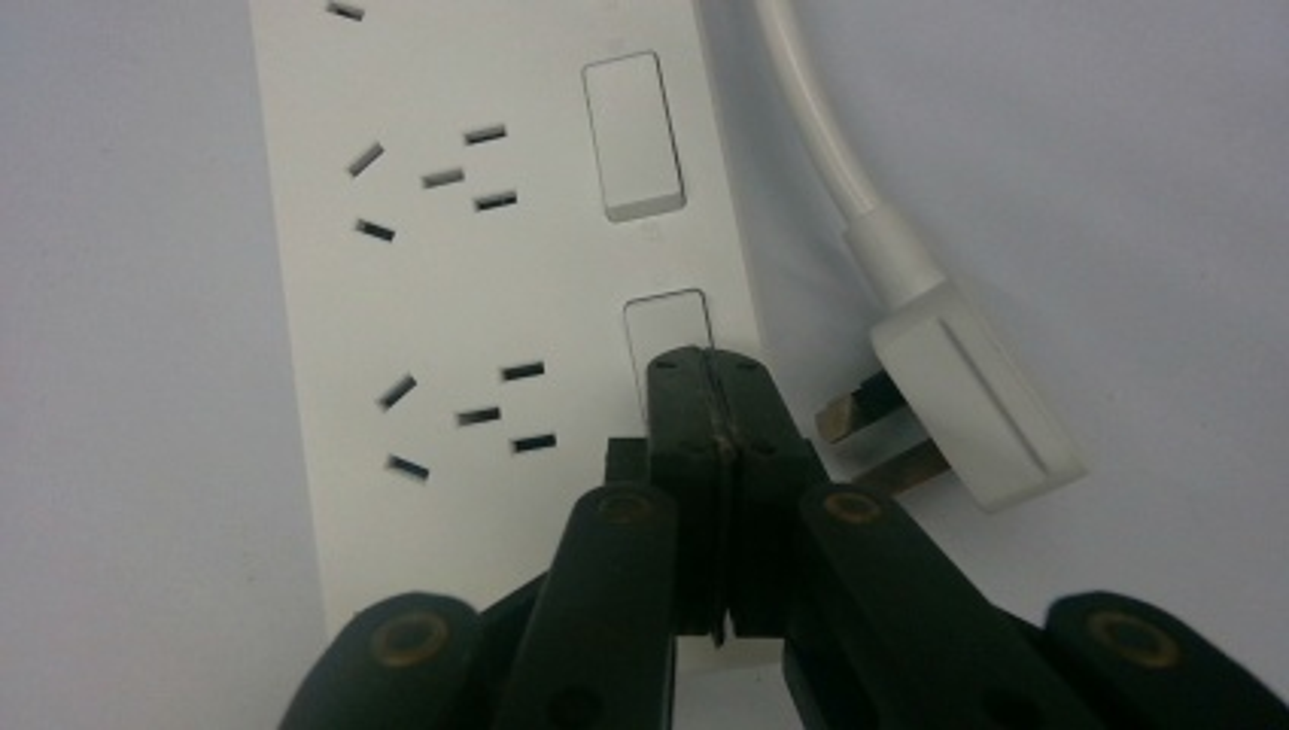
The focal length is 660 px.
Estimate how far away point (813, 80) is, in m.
0.118
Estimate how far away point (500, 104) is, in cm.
12.0
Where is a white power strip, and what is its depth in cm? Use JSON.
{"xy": [500, 266], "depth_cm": 11.8}
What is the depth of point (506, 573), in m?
0.114
